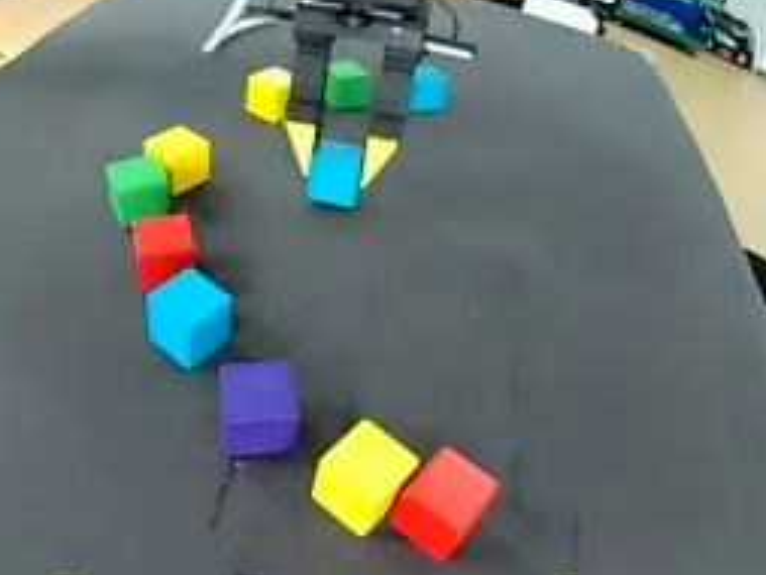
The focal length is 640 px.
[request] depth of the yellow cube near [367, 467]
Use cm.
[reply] roughly 25.0cm
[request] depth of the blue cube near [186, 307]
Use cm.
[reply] roughly 29.0cm
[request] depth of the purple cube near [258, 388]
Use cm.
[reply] roughly 26.7cm
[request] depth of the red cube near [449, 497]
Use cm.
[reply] roughly 24.6cm
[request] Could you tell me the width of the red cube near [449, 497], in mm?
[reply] roughly 30mm
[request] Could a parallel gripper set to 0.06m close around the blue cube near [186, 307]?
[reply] yes
